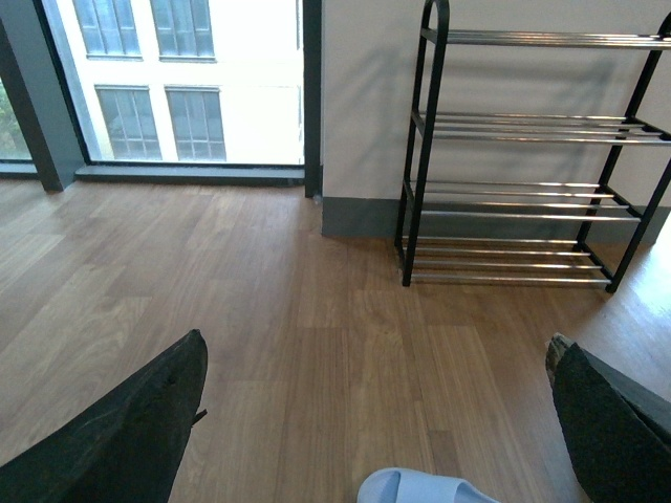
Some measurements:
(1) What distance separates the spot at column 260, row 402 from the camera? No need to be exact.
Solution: ~69 cm
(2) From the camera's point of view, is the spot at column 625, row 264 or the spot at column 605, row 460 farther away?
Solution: The spot at column 625, row 264
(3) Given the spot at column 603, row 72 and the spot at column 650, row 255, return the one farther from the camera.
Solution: The spot at column 650, row 255
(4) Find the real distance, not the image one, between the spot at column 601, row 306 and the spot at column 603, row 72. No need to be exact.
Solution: ~49 cm
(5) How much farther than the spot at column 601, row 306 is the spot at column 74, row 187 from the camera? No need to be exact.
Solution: ~54 cm
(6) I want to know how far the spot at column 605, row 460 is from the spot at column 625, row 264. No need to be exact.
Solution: ~102 cm
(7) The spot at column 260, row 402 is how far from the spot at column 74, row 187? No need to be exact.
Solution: ~119 cm
